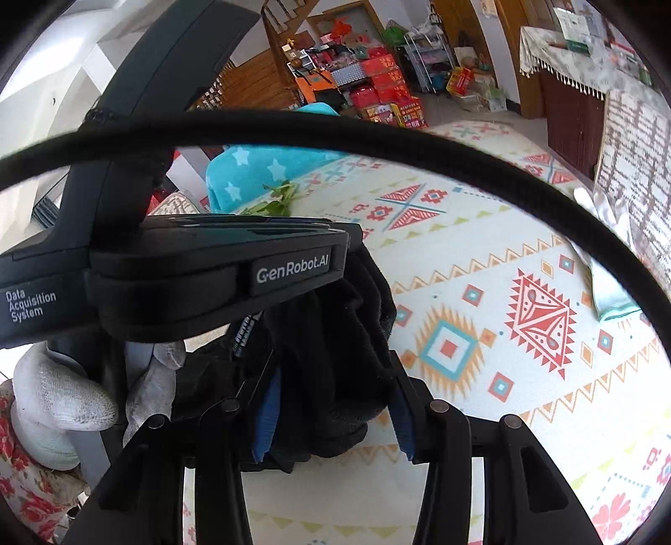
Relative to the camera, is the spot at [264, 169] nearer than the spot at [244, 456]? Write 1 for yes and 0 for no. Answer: 0
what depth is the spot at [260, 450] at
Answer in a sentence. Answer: The spot at [260, 450] sits 2.7 inches from the camera.
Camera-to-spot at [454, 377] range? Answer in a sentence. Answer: The camera is separated from the spot at [454, 377] by 7.1 inches.
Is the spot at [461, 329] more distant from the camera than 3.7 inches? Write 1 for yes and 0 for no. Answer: 1
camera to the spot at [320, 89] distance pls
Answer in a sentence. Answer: In this image, the depth of the spot at [320, 89] is roughly 71.6 inches.
